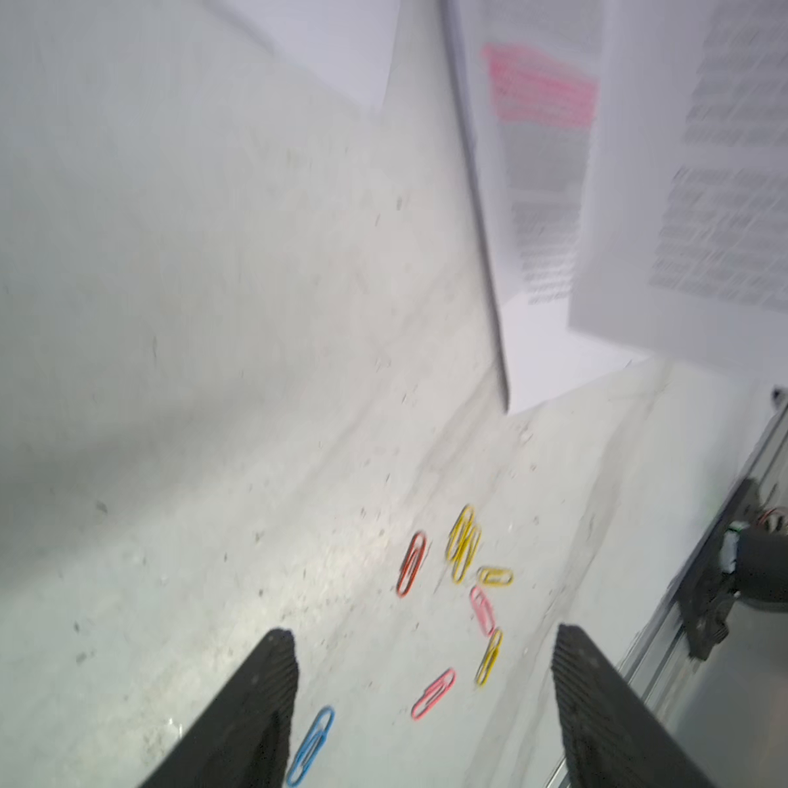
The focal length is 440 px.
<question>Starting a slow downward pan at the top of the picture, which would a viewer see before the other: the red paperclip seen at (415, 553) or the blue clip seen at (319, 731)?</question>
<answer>the red paperclip</answer>
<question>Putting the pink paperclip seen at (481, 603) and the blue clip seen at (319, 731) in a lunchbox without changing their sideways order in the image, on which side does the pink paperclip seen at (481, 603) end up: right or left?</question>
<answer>right</answer>
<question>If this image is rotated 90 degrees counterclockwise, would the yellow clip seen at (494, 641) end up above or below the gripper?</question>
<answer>above</answer>
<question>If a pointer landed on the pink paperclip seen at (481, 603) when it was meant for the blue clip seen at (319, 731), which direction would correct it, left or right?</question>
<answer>left</answer>
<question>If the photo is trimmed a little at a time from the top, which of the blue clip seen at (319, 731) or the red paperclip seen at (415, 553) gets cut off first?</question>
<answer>the red paperclip</answer>
